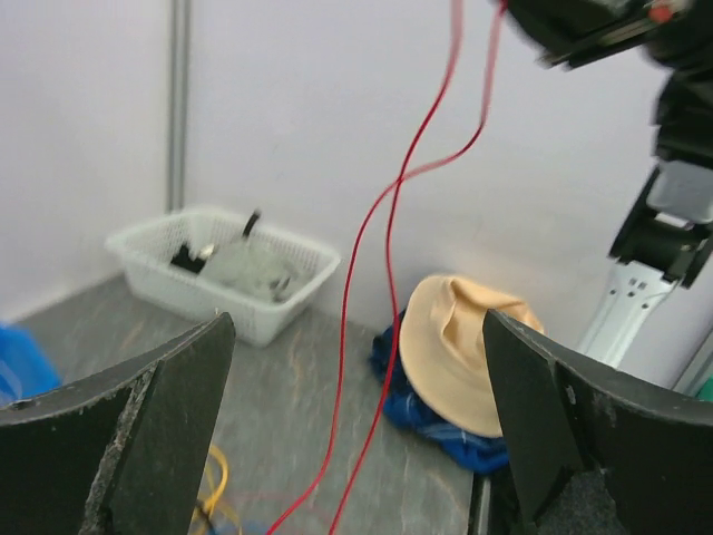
(1) does pixel column 392, row 362 sit further than 29 centimeters away from the lens
Solution: yes
(2) Verify: pixel column 696, row 73 has smaller depth from the camera than pixel column 510, row 487.
Solution: yes
(3) Find which of pixel column 389, row 197 and pixel column 197, row 487 lies farther from the camera. Answer in a sentence.
Solution: Depth comparison of pixel column 389, row 197 and pixel column 197, row 487: the farther is pixel column 389, row 197.
